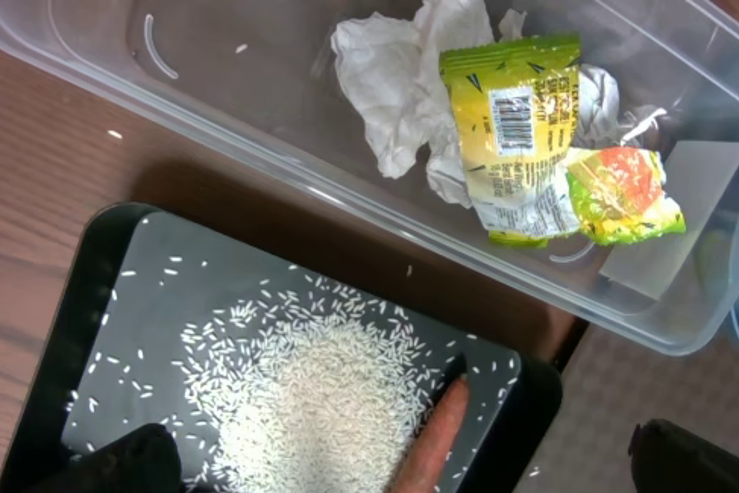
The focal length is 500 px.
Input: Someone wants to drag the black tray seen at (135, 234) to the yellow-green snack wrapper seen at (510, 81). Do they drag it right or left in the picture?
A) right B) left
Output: A) right
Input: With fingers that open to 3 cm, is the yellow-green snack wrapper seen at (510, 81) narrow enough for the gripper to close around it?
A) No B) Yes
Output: A) No
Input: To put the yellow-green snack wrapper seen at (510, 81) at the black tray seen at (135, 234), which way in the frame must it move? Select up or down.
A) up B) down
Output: B) down
